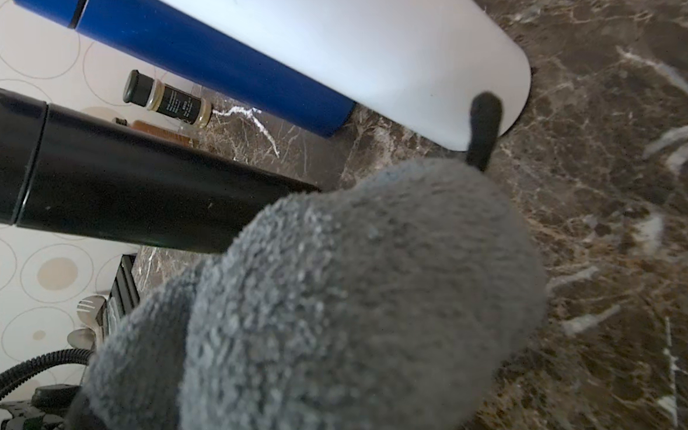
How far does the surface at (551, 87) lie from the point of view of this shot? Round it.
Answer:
Its depth is about 21 centimetres.
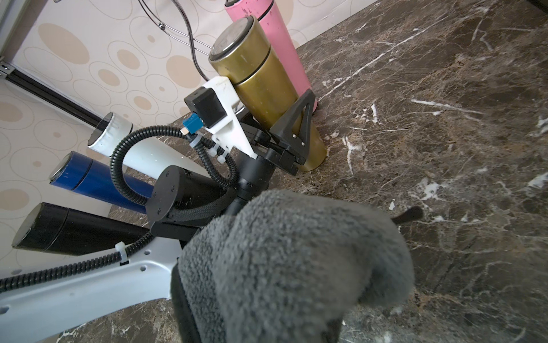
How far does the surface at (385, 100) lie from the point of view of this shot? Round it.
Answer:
Its depth is about 32 centimetres.
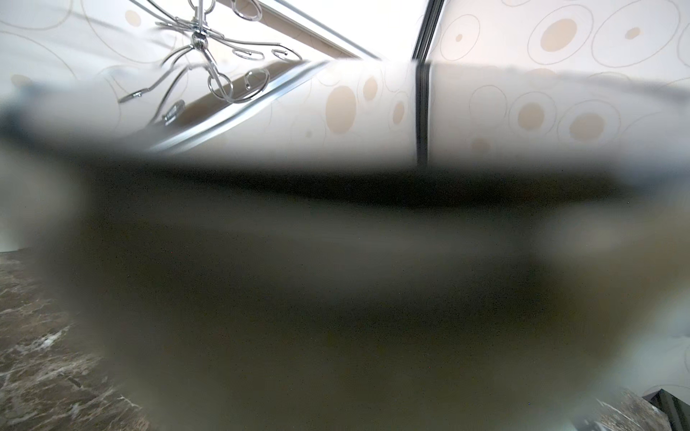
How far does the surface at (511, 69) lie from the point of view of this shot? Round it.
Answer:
Its depth is about 57 centimetres.
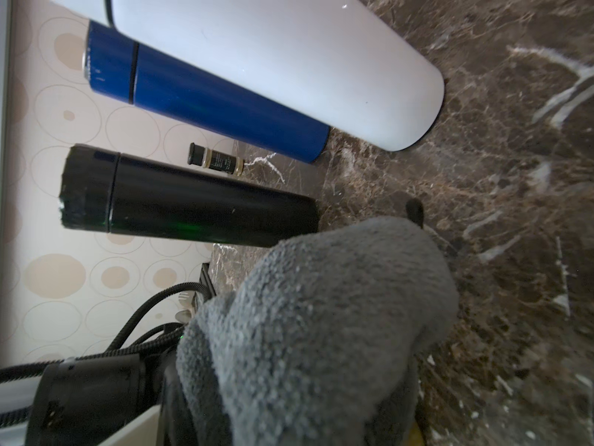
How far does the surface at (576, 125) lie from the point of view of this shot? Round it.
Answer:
Its depth is about 12 centimetres.
